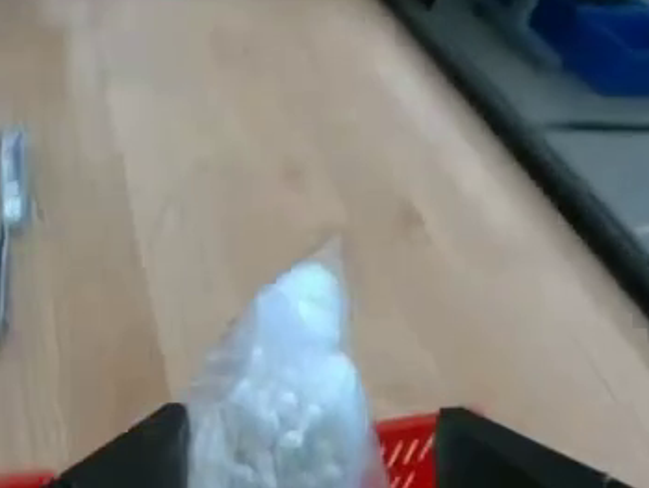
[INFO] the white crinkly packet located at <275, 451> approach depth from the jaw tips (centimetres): 1.1
